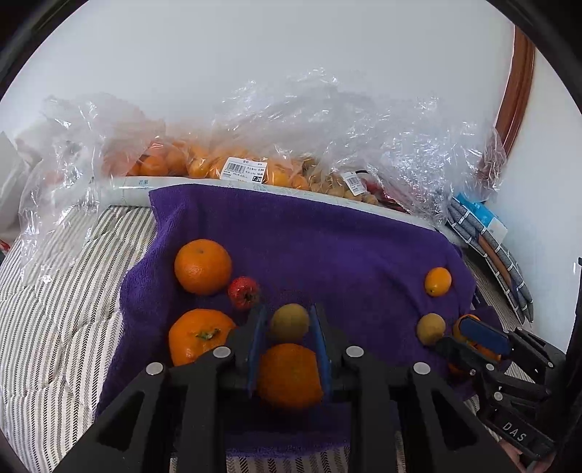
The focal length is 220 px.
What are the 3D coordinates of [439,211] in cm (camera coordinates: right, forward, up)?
(23.2, 28.1, 6.3)

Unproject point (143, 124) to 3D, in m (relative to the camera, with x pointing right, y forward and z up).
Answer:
(-0.184, 0.206, 0.163)

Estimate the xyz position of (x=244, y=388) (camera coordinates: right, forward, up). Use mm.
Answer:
(-14, 63, -45)

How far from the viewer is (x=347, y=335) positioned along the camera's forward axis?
15.6cm

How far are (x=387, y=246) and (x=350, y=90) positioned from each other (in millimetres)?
257

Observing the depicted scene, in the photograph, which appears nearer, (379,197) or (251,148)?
(251,148)

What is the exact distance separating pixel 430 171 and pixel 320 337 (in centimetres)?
32.3

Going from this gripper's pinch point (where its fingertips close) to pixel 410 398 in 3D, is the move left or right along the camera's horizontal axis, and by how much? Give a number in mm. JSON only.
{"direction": "right", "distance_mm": 42}

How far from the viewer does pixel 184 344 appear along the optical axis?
0.309 ft

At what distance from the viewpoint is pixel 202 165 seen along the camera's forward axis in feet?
0.882

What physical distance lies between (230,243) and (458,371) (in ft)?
0.760

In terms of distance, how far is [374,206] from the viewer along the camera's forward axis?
27.2cm

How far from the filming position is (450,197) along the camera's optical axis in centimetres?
30.5

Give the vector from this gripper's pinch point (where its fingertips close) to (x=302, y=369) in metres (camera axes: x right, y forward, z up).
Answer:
(0.008, -0.028, -0.025)

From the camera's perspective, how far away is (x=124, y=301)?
9.6 cm

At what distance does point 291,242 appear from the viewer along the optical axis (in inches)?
8.50

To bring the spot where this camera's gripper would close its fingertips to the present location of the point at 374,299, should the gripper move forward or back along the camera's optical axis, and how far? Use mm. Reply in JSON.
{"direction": "forward", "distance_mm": 57}

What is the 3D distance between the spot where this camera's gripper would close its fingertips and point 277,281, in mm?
51

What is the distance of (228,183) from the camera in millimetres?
221

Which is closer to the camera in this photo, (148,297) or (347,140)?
(148,297)

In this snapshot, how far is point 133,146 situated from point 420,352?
0.361 metres

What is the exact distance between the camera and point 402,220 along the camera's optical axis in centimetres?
26.2

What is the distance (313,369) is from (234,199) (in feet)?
0.531

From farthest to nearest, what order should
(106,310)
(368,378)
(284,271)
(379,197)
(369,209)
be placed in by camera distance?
(379,197), (369,209), (284,271), (106,310), (368,378)

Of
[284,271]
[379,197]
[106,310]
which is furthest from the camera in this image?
[379,197]

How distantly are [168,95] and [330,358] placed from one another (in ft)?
1.249

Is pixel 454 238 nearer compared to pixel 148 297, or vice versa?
pixel 148 297
